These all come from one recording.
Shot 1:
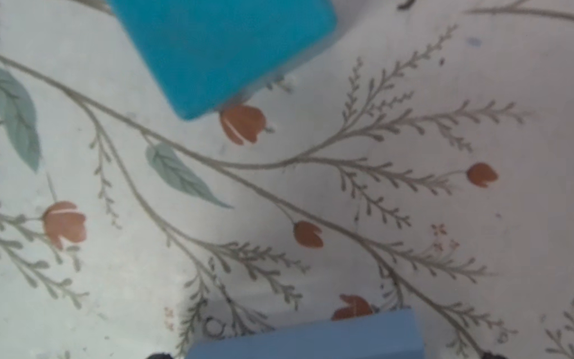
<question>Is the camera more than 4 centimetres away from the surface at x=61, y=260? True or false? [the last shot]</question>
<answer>True</answer>
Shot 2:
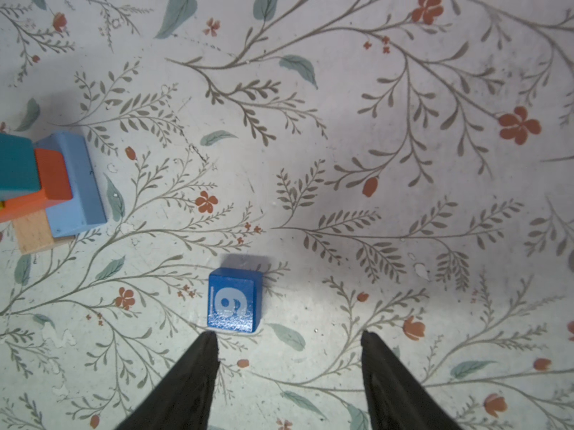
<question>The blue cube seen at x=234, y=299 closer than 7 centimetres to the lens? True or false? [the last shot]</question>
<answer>False</answer>
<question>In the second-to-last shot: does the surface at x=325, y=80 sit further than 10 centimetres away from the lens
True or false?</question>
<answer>False</answer>
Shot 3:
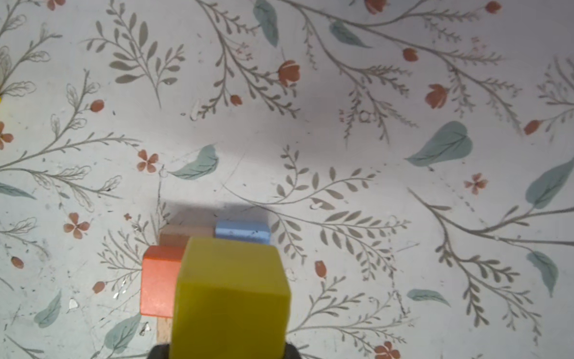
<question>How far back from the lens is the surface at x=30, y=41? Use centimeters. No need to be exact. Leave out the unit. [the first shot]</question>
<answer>9</answer>
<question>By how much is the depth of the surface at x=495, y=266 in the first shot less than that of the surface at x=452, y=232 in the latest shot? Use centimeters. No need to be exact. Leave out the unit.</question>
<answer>11</answer>
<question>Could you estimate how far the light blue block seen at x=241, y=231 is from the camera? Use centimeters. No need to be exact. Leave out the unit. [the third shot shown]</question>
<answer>17</answer>
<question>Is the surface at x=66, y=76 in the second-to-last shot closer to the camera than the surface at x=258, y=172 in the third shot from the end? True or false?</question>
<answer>False</answer>
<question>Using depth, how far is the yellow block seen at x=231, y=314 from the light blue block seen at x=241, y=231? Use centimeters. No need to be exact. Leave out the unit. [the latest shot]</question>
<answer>9</answer>
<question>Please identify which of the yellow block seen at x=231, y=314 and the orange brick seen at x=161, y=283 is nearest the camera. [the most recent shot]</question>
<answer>yellow block</answer>
